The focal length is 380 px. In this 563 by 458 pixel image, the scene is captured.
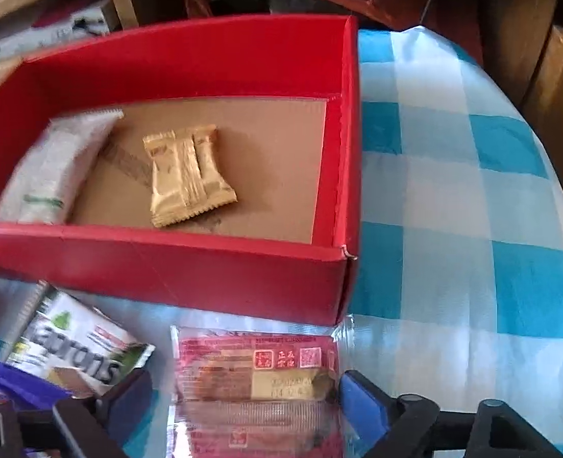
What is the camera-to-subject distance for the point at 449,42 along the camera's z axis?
11.35 inches

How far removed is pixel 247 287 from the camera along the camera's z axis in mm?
153

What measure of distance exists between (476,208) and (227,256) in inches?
6.37

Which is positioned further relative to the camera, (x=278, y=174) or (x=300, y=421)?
(x=278, y=174)

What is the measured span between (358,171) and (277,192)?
8.9 centimetres

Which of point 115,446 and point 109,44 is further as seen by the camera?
point 109,44

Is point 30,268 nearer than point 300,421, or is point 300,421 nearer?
point 300,421

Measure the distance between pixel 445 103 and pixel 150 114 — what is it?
0.231 metres

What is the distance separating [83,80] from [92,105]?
27mm

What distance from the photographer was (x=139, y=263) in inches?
5.93

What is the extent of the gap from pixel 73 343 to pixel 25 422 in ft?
0.355

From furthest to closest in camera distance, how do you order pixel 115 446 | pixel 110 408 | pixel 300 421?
pixel 300 421
pixel 110 408
pixel 115 446

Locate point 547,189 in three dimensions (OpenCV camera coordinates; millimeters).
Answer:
(183, -35, 214)

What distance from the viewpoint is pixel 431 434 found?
0.077 metres

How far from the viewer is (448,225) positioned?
0.208 metres

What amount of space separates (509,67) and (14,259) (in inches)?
19.88

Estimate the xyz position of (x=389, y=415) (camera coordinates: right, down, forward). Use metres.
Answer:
(0.029, 0.047, 0.087)

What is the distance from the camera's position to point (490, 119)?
0.825 feet

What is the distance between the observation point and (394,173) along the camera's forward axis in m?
0.231

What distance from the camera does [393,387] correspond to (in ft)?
0.532

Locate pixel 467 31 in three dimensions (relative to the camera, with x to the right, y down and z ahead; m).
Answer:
(0.232, -0.251, 0.386)

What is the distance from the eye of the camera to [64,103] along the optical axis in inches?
11.83

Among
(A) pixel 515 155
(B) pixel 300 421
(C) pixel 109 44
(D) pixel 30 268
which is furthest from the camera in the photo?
(C) pixel 109 44
